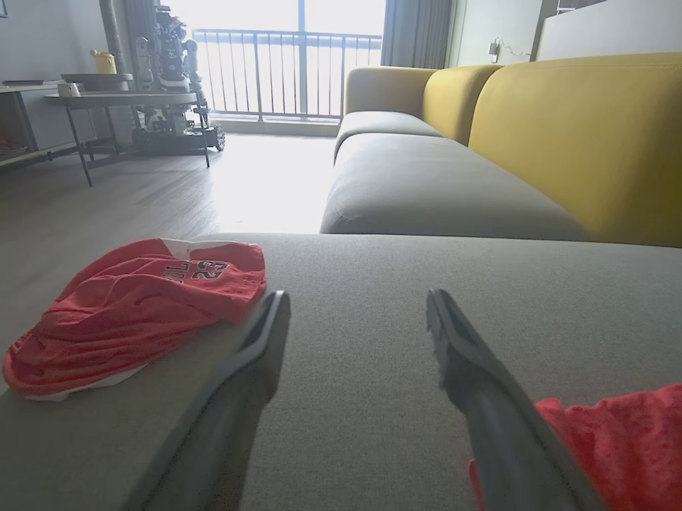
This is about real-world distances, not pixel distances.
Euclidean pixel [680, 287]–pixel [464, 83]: 60 inches
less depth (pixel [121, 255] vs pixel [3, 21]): pixel [121, 255]
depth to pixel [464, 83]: 64 inches
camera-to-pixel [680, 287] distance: 15 inches
